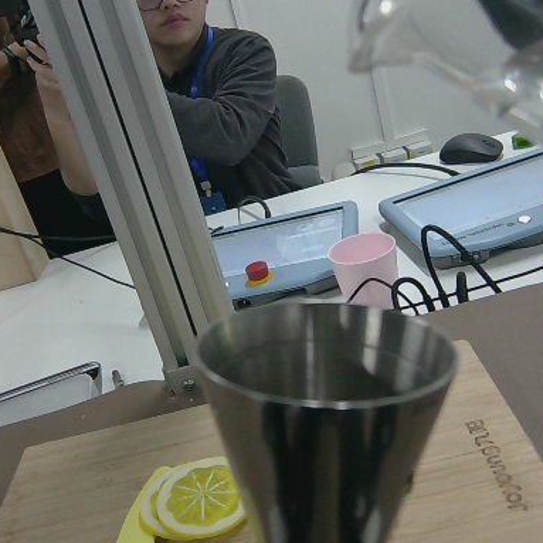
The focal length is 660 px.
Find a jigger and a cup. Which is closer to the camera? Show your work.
Jigger: pixel (323, 407), depth ≈ 9.2 cm
Cup: pixel (478, 10), depth ≈ 12.3 cm
Compare the depths: 9.2 < 12.3
Answer: jigger
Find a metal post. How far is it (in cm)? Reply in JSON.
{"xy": [109, 139], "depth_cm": 44.4}
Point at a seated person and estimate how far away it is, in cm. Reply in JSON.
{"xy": [224, 98], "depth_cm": 118.9}
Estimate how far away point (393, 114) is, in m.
2.439
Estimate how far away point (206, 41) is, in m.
1.236
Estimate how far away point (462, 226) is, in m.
0.840
